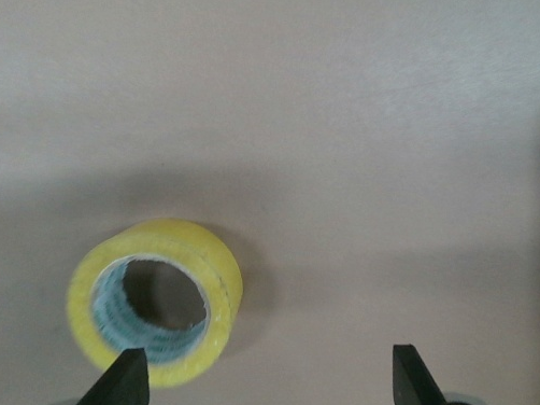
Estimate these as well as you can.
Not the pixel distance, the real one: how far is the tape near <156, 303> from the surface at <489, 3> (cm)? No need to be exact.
33
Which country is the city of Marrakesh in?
Morocco.
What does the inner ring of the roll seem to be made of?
It looks like it's made of cardboard or paper.
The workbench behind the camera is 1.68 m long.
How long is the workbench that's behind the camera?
The workbench is 1.68 m long.
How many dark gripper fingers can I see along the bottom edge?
There are two dark gripper fingers.
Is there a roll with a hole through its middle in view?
Yes, there is.
